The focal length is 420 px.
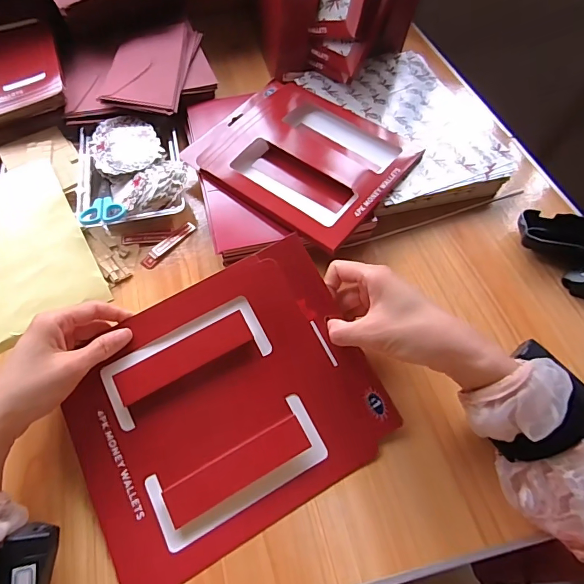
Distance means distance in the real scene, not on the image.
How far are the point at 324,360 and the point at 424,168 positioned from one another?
278mm

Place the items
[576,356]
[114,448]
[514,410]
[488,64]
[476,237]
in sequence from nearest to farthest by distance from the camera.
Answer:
[514,410] → [114,448] → [576,356] → [476,237] → [488,64]

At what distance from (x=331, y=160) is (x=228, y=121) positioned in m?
0.149

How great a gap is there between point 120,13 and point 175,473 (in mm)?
614

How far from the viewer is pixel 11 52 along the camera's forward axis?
0.515 meters

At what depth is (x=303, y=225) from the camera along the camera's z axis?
44.7 centimetres

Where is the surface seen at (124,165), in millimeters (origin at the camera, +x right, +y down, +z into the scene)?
(-206, -155, 475)

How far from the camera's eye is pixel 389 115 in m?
0.555

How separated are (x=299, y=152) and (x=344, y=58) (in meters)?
0.153

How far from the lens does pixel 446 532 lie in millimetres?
364

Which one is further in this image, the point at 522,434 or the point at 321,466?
the point at 321,466

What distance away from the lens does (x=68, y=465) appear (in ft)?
1.165

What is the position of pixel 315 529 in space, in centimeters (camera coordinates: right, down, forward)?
(1.5, 18.5, 35.6)

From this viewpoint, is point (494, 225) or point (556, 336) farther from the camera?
point (494, 225)

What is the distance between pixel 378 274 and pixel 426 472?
17.0 centimetres

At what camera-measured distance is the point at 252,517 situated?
35.5 cm

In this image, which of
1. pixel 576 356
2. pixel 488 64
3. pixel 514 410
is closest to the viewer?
pixel 514 410

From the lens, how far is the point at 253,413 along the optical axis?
377mm

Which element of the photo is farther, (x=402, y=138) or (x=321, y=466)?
(x=402, y=138)

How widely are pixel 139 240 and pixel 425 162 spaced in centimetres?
35.8

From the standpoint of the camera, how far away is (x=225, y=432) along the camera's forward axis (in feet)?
1.215

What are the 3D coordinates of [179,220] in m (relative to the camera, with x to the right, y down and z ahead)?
(-0.141, -0.089, 0.495)

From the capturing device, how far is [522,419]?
32.6cm
